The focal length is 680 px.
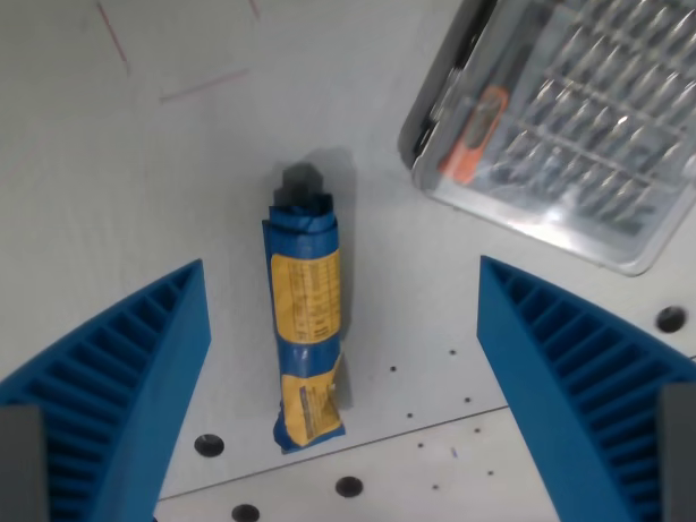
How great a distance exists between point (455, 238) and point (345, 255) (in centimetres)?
5.9

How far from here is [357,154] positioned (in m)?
0.34

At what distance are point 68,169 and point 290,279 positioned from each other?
12.1 centimetres

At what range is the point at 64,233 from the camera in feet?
1.16

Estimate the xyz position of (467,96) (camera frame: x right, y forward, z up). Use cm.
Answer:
(5.4, 31.3, 7.5)

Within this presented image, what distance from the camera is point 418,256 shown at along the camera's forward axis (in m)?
0.37

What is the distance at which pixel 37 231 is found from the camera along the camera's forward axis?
0.35m

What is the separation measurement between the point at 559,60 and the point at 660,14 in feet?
0.15

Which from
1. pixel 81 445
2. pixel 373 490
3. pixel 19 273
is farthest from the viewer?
pixel 373 490

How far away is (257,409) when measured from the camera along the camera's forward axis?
0.41 meters

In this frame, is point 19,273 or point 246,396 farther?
point 246,396

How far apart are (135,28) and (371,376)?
8.78 inches

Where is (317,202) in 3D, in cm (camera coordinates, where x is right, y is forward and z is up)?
(-1.5, 33.1, 2.9)

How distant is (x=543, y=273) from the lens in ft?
1.23

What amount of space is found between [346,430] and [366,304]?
91mm

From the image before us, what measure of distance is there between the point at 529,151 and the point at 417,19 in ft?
0.26

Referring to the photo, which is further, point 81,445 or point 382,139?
point 382,139

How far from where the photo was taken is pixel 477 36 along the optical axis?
305mm

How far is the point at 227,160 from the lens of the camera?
0.34 m

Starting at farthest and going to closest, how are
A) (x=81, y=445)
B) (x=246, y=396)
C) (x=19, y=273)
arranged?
(x=246, y=396) > (x=19, y=273) > (x=81, y=445)

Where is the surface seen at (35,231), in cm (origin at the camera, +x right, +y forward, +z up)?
(-15.9, 35.3, 1.5)

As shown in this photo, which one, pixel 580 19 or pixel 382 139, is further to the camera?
pixel 382 139

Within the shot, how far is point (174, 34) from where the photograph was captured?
312mm
